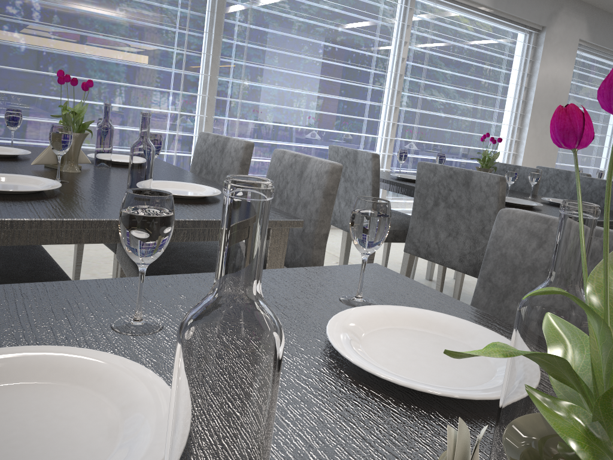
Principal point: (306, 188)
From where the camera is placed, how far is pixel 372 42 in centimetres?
448

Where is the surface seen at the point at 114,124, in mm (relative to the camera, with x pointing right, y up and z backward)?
(-1257, 414, -3456)

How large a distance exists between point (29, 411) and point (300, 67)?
12.9ft

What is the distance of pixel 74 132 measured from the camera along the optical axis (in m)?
1.49

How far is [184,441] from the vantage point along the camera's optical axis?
239 mm

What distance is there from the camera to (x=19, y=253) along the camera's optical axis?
1.27m

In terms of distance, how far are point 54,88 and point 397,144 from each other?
2.87 meters

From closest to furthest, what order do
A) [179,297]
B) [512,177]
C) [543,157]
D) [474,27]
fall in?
[179,297] → [512,177] → [474,27] → [543,157]

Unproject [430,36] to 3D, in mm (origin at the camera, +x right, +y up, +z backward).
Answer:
(1095, 1347, -4689)

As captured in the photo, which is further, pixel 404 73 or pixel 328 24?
pixel 404 73

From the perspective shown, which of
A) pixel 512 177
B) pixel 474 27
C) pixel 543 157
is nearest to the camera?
pixel 512 177

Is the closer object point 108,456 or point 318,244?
point 108,456

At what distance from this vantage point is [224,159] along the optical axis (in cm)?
196

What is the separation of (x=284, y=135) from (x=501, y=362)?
369cm

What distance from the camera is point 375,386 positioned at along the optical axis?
1.57 feet

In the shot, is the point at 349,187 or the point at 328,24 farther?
the point at 328,24

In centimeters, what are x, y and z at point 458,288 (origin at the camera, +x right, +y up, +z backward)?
(71, -47, -246)

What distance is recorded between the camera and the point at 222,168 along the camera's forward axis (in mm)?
1964

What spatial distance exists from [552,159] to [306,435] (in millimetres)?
6219

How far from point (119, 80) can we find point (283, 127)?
128cm

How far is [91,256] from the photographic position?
111 inches

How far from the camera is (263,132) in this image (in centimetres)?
407

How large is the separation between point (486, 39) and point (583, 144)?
5453mm
